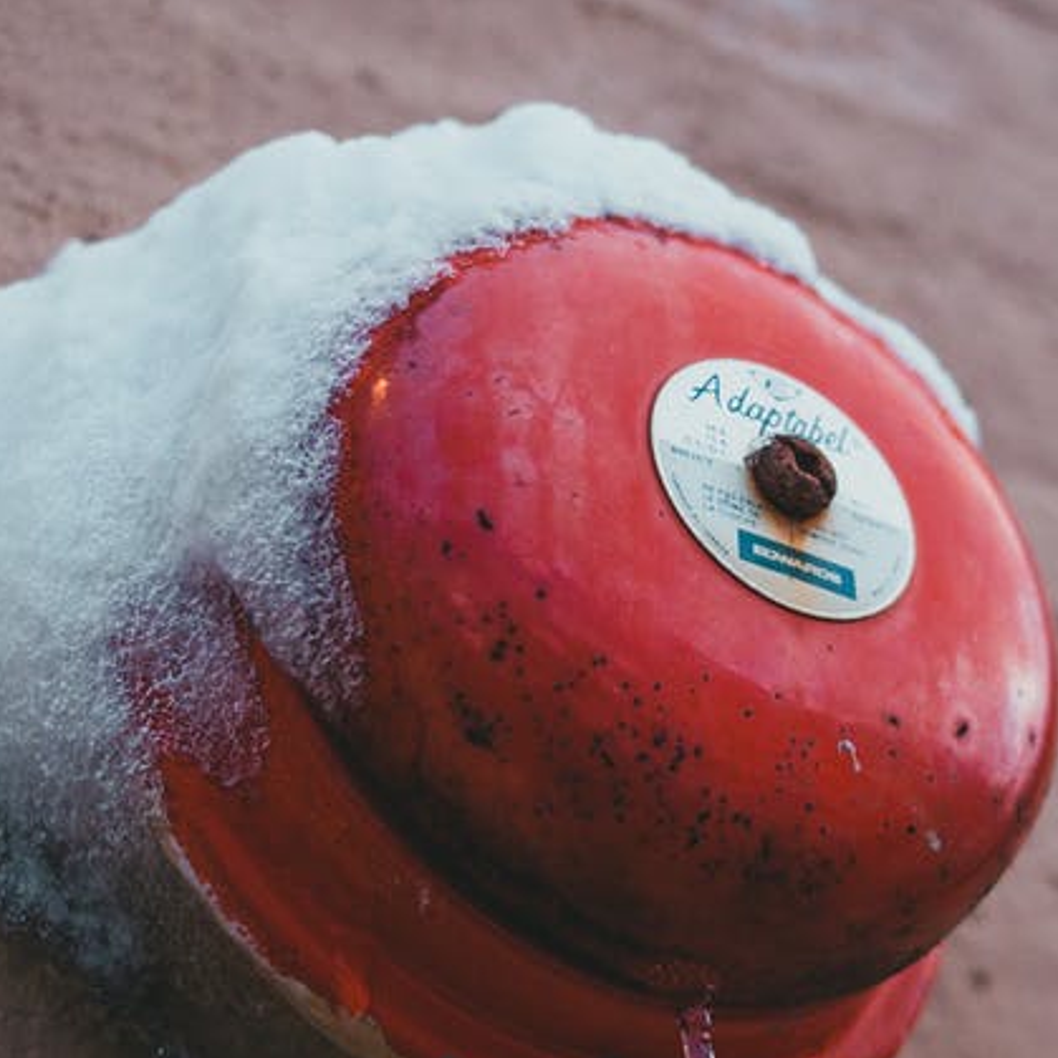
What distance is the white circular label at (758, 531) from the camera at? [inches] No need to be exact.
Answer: 20 in from the camera.
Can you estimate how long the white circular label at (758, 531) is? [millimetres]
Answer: Around 54 mm long.
